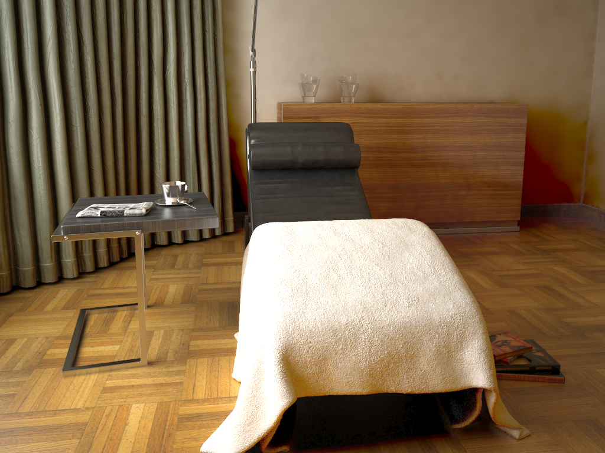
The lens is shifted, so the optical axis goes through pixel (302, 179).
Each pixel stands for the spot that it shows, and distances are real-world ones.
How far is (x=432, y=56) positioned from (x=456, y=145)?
759mm

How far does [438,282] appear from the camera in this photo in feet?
4.92

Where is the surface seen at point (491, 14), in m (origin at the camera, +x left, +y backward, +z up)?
(-1.40, -3.86, 1.22)

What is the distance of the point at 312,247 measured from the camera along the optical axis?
5.28ft

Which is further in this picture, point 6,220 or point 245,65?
point 245,65

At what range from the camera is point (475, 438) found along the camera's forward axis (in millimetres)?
1452

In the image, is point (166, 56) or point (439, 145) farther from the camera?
point (439, 145)

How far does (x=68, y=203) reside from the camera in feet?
8.58

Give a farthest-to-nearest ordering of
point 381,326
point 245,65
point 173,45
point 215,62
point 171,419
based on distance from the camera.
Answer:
point 245,65, point 215,62, point 173,45, point 171,419, point 381,326

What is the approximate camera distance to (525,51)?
3938 mm

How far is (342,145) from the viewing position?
2654mm

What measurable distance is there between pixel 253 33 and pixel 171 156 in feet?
3.00

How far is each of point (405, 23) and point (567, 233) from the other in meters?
1.87

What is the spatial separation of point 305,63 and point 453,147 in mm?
1188

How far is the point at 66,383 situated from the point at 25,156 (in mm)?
1258

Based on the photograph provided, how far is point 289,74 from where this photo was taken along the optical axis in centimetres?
372

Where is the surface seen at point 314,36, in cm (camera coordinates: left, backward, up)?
(-8, -370, 102)

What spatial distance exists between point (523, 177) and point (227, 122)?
2.35 metres

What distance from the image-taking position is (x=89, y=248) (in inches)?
108

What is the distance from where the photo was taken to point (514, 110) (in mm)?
3531

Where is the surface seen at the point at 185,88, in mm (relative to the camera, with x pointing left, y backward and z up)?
(726, -3231, 563)

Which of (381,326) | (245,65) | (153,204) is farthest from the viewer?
(245,65)
